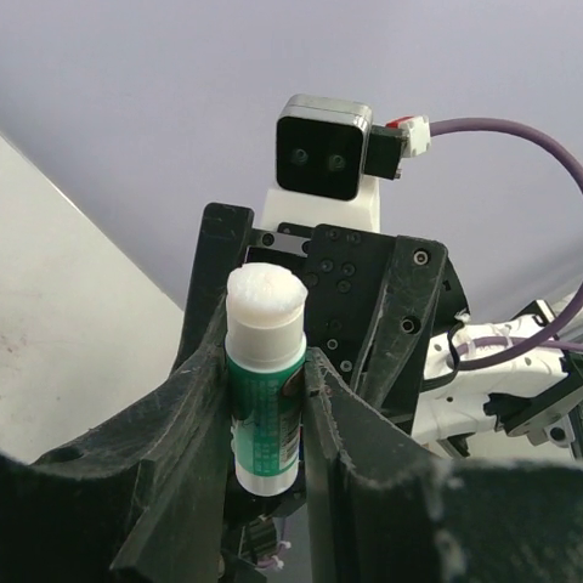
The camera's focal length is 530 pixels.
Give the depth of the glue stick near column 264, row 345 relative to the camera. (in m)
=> I'd say 0.117 m.
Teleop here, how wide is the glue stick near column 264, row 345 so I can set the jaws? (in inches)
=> 0.6 in wide.
